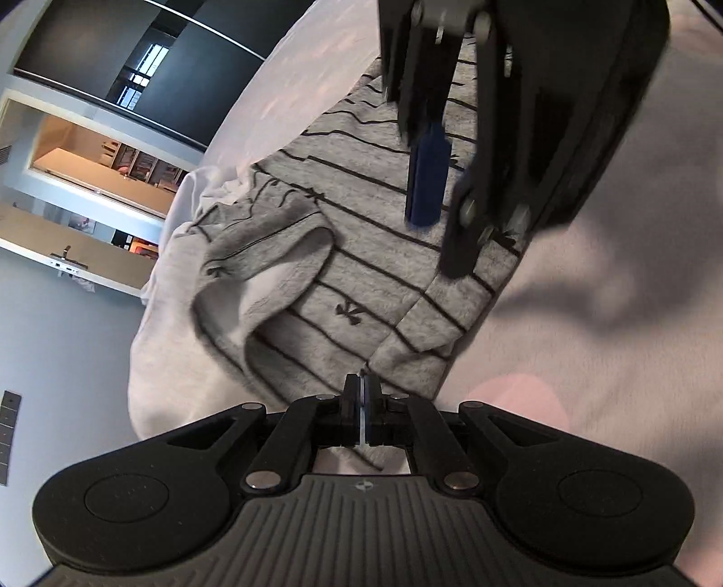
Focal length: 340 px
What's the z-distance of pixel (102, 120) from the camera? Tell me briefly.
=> The camera is separated from pixel (102, 120) by 143.8cm.
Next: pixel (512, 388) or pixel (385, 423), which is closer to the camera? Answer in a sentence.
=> Of the two, pixel (512, 388) and pixel (385, 423), the one nearest the camera is pixel (385, 423).
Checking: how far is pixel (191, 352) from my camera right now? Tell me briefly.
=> The scene depth at pixel (191, 352) is 25.1cm.
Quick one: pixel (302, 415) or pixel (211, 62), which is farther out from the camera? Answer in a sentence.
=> Given pixel (211, 62) and pixel (302, 415), the farther one from the lens is pixel (211, 62).
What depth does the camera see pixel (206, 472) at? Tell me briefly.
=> Along the camera's viewing axis, pixel (206, 472) is 5.9cm out.
